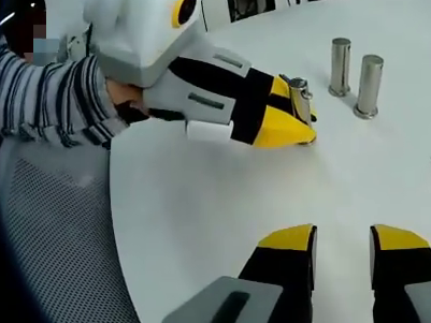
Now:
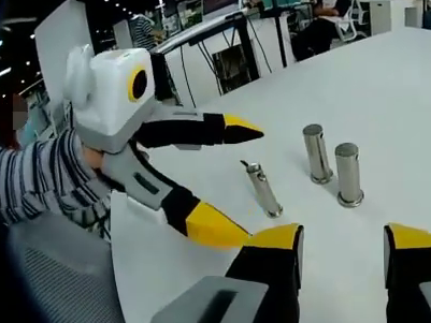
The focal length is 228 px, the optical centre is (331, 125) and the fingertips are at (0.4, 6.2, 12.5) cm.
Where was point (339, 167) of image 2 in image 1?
[362, 79]
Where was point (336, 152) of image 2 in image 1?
[364, 60]
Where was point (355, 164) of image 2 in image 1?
[378, 75]
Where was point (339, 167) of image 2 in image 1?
[362, 79]
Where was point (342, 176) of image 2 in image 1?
[362, 87]
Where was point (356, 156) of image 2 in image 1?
[381, 66]
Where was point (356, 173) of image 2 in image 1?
[376, 85]
